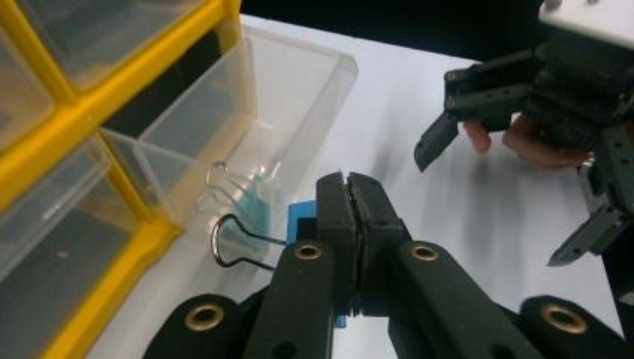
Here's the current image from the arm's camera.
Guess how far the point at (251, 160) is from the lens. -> 0.278 m
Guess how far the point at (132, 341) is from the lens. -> 0.194 m
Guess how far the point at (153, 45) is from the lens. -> 0.168 m
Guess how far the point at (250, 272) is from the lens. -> 0.225 m
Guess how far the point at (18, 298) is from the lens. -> 0.142 m
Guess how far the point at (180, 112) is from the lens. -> 0.176 m
